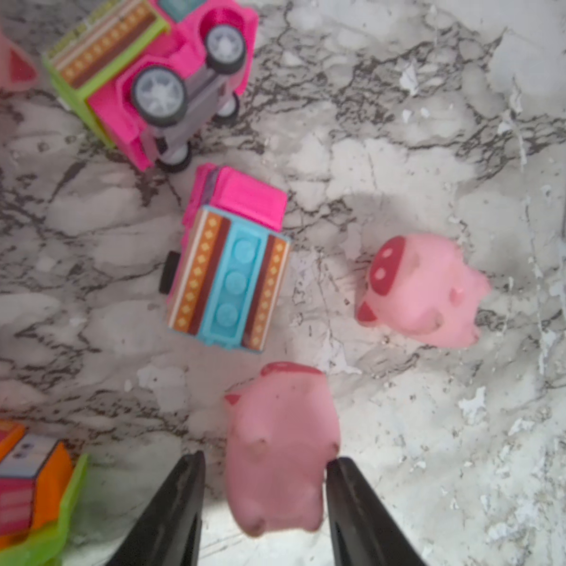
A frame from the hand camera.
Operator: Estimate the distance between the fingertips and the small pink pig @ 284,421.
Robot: Around 0.020 metres.
